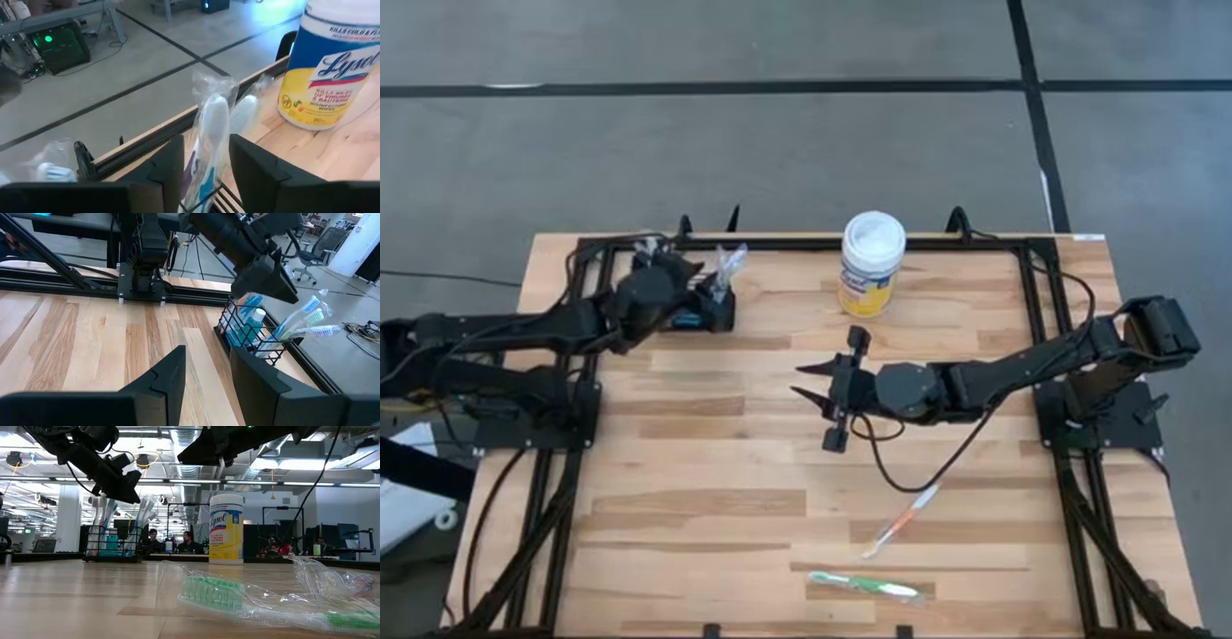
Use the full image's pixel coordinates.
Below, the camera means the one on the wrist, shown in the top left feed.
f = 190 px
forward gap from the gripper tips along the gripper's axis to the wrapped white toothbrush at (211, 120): 30 mm
